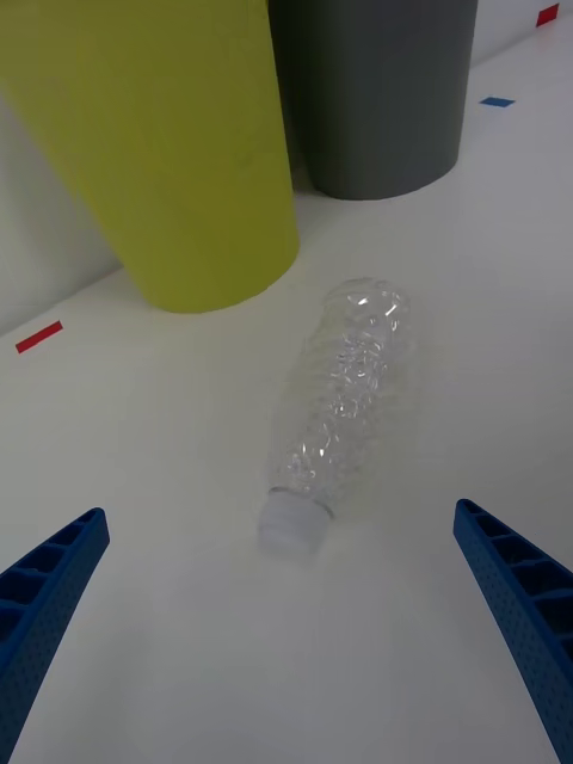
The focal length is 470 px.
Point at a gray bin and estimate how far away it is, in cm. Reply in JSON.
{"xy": [363, 99], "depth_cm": 38.6}
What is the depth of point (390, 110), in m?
0.39
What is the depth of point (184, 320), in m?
0.41
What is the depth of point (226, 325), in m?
0.39
